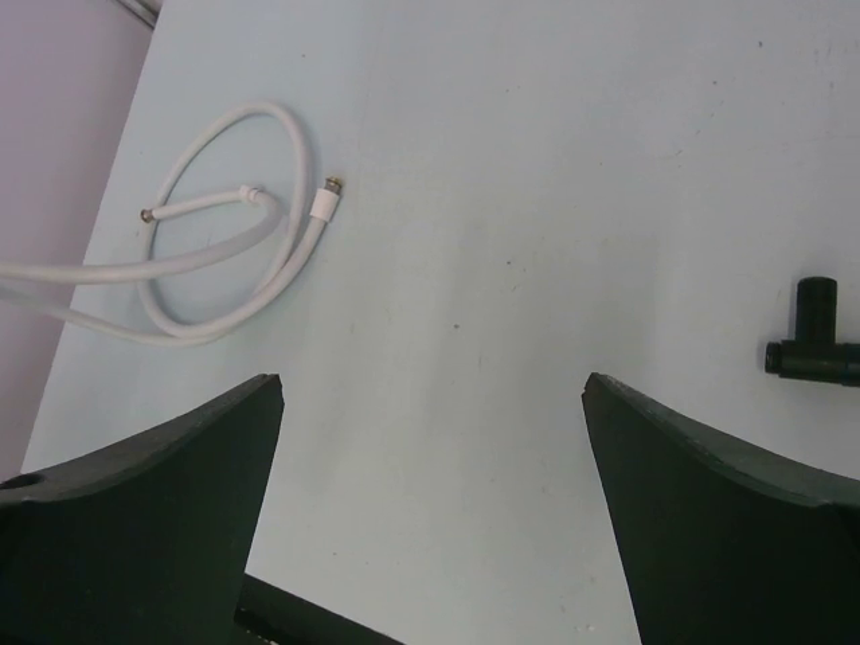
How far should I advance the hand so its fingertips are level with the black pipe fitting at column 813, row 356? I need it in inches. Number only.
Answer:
3.7
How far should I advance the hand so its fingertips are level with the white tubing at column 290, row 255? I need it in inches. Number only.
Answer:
12.3
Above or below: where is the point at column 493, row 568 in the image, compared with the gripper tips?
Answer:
below
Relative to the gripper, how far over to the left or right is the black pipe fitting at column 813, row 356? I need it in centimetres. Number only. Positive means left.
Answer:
-21.8
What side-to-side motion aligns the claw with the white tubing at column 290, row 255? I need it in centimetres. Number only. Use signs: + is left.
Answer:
14.6
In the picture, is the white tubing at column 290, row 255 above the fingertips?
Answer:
yes
